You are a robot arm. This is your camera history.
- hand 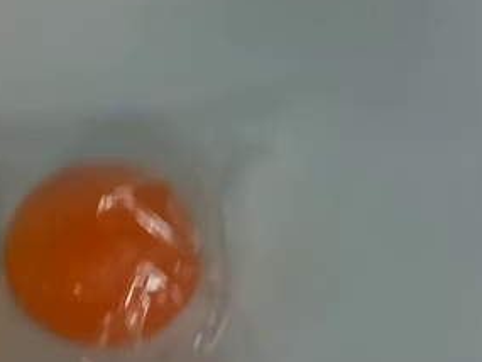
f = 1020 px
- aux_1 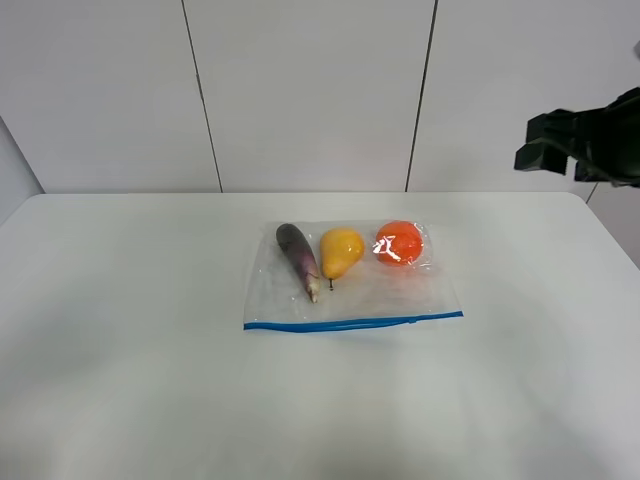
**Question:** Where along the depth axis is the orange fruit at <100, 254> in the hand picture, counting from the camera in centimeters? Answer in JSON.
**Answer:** {"value_cm": 39.1}

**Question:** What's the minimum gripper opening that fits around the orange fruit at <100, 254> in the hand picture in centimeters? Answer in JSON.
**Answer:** {"value_cm": 7.9}

